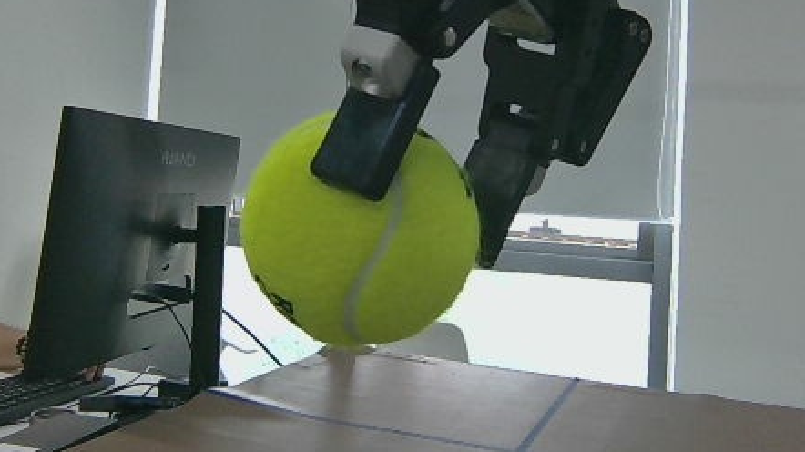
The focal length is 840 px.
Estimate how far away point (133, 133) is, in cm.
108.8
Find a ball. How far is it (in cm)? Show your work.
Location: (359, 270)
Edges: (242, 211), (474, 258)
Size in pixels = √((474 - 242)² + (258 - 211)²) = 237 px
Actual size ≈ 6.6 cm
Distance from the camera = focal length × actual size / size in pixels = 840 × 6.6 / 237 = 23.4 cm
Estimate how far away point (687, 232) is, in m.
2.33
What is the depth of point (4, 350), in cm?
148.0
